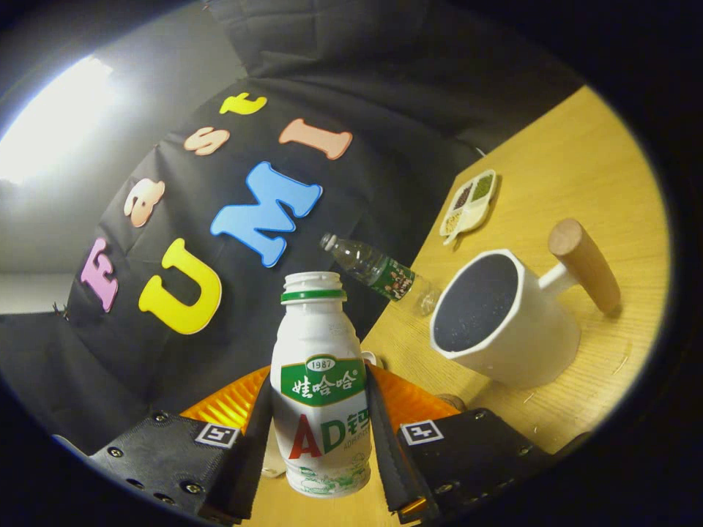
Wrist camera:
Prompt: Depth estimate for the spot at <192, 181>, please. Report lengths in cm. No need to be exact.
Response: 74 centimetres

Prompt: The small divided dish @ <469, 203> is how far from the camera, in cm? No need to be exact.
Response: 47 centimetres

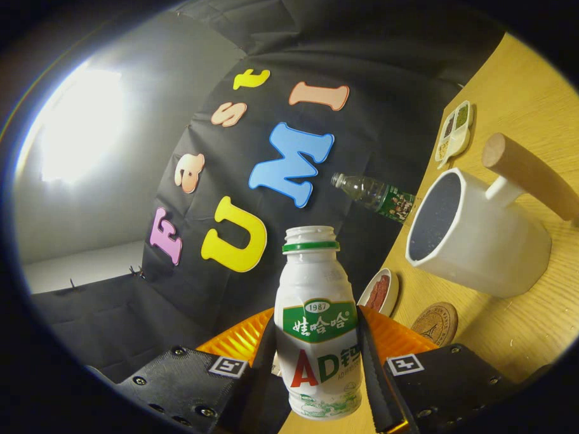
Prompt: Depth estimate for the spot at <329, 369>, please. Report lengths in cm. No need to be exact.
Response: 9 centimetres

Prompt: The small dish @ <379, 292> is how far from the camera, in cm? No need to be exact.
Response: 38 centimetres

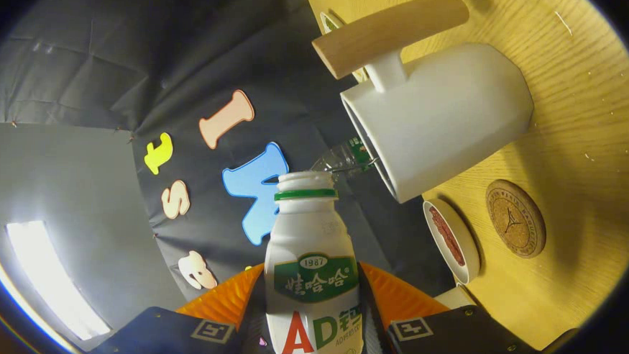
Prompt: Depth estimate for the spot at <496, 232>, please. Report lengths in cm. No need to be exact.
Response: 21 centimetres

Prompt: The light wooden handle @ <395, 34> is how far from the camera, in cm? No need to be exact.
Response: 9 centimetres

